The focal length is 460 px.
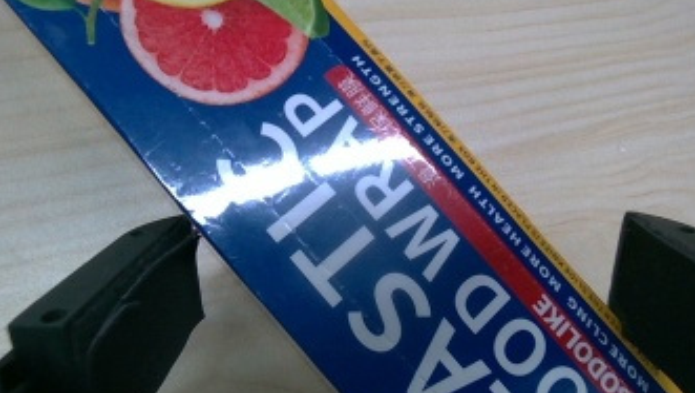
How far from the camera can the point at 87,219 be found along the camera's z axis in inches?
4.80

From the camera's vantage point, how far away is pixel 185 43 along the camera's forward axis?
0.082 metres

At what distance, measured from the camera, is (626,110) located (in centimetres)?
17.0

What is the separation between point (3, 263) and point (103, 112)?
0.067 m

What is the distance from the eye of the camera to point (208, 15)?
84 millimetres

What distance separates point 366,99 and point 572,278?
0.052 metres

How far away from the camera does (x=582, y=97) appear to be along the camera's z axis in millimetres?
167

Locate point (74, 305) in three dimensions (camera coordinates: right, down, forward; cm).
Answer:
(-3.6, 1.5, 6.1)

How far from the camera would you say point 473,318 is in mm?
79

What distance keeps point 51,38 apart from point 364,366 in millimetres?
77

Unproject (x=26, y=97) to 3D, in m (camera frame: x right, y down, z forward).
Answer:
(-0.088, -0.027, 0.126)

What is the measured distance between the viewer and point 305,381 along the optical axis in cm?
12.3

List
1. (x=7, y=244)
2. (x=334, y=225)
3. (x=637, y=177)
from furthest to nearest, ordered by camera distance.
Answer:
(x=637, y=177), (x=7, y=244), (x=334, y=225)

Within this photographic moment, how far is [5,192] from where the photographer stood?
120mm

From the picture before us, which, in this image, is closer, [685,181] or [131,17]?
[131,17]

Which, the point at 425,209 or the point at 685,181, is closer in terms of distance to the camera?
the point at 425,209

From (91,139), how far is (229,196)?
7.3 cm

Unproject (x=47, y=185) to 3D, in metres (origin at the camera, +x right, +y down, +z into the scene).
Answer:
(-0.079, -0.003, 0.122)

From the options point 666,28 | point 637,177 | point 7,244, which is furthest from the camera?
point 666,28

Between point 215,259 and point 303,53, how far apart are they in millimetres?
66

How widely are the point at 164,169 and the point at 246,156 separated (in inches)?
0.53

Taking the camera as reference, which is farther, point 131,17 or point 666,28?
point 666,28

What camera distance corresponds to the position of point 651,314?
78mm
